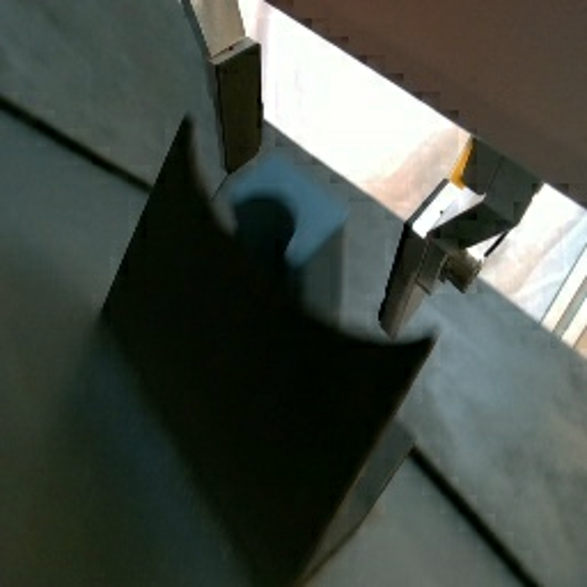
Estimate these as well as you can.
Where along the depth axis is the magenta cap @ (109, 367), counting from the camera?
The camera can't see the magenta cap from here.
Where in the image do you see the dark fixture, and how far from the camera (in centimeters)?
(253, 368), 11.8 cm
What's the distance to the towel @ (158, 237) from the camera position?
I can't see the towel here.
